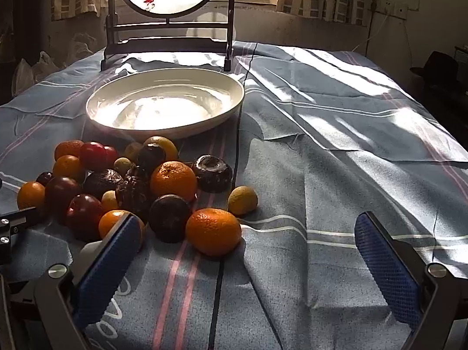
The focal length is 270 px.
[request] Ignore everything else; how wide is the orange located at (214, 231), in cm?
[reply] Just about 4.3 centimeters.
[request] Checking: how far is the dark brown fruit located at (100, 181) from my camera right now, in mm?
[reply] I'd estimate 232 millimeters.
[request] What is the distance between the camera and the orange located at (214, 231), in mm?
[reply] I'd estimate 188 millimeters.
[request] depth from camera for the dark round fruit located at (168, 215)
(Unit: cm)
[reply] Close to 20.7 centimeters.
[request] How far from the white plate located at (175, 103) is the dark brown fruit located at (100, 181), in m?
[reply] Around 0.229 meters.
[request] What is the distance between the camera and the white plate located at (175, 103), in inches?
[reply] It's 17.1 inches away.
